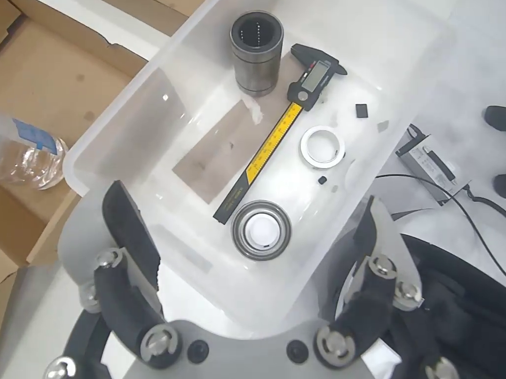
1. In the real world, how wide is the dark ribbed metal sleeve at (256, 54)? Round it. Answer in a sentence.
The real-world width of the dark ribbed metal sleeve at (256, 54) is close to 0.05 metres.
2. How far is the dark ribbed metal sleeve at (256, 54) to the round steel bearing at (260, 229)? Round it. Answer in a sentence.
The Euclidean distance from the dark ribbed metal sleeve at (256, 54) to the round steel bearing at (260, 229) measures 0.17 metres.
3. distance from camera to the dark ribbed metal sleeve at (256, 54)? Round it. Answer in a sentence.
Measured from the camera, the dark ribbed metal sleeve at (256, 54) is 0.21 metres away.
